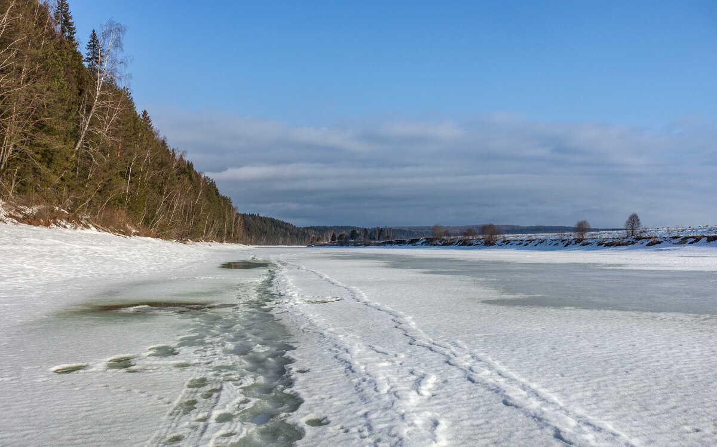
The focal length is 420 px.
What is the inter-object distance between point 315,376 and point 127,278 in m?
11.5

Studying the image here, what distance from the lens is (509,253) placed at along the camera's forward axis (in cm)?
4369

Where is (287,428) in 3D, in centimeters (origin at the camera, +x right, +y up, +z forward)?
(-46, -132, 270)

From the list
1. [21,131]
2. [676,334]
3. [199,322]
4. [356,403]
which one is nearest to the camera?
[356,403]

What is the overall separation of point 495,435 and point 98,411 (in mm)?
2650

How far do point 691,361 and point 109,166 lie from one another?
1394 inches

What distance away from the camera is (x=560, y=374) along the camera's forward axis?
3.73 meters

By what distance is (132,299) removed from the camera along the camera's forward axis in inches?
339

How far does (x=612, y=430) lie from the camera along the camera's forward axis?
2.58 m

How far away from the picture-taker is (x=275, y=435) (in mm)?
2611

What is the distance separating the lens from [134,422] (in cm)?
272

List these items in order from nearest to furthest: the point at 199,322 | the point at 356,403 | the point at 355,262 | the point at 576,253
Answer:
the point at 356,403, the point at 199,322, the point at 355,262, the point at 576,253

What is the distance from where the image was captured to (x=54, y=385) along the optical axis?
3.38 meters

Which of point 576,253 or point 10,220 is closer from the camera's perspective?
point 10,220

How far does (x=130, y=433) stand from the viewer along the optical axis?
2.55 metres

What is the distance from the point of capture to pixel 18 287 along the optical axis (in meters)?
9.63

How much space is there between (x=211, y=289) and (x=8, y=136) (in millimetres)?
14758

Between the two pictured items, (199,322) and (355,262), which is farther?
(355,262)

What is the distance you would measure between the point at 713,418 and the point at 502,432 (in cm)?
145

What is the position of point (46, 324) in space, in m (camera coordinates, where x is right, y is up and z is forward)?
(-4.39, -1.43, 5.90)

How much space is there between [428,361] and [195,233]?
6155cm

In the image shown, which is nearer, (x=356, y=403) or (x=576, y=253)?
(x=356, y=403)

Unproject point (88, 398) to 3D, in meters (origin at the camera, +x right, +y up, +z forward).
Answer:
(-2.02, -1.30, 3.13)
